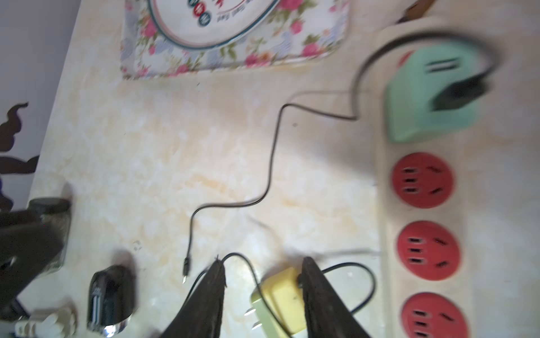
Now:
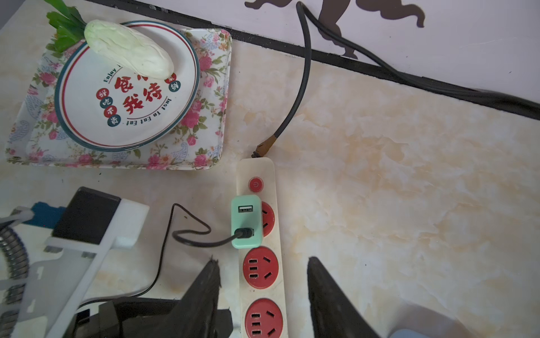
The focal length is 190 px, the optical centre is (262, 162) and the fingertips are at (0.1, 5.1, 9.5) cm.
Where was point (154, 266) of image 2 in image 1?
[263, 178]
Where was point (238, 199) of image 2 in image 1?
[423, 53]
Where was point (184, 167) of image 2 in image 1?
[292, 60]
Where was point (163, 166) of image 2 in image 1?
[265, 62]
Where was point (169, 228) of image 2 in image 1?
[276, 139]
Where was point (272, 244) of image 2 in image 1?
[442, 149]
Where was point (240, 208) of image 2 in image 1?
[429, 68]
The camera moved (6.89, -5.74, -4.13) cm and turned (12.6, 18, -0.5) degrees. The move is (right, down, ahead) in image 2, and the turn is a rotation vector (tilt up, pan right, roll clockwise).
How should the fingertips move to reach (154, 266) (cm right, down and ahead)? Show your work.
Match in image 1: (263, 178)
Lens distortion: small
With the camera's turn undone = (263, 178) rotated by (-12.6, -18, 0.5) degrees = (199, 224)
Parallax in x = 199 - 154 = 45 px
Pixels from centre = 199 - 262 = -63 px
Depth = (focal length * move right - pixels from centre * move ahead) / parallax = (190 * 6.89 - (-63) * (-4.13)) / 45 = (1309.1 - 260.19) / 45 = 1048.91 / 45 = 23.3 cm
Right of the camera: about -13.3 cm
Down from the camera: about 11.9 cm
From the fingertips = (right, down, depth) - fingertips = (-13.3, 11.9, 23.3) - (0.1, 5.1, 9.5) = (-13.4, 6.8, 13.8) cm
If I closed now, would that point be between the fingertips? no
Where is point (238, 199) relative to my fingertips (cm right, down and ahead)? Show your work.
Match in image 1: (423, 53)
Lens distortion: small
With the camera's turn undone = (423, 53) rotated by (-12.6, -18, 0.5) degrees = (332, 117)
Parallax in x = 332 - 238 = 94 px
Pixels from centre = 332 - 262 = 70 px
Depth = (focal length * move right - pixels from centre * move ahead) / parallax = (190 * 6.89 - 70 * (-4.13)) / 94 = (1309.1 - (-289.1)) / 94 = 1598.2 / 94 = 17.0 cm
Right of the camera: about -2.2 cm
Down from the camera: about 3.1 cm
From the fingertips = (right, down, depth) - fingertips = (-2.2, 3.1, 17.0) - (0.1, 5.1, 9.5) = (-2.3, -2.0, 7.5) cm
If I closed now, would that point be between the fingertips? no
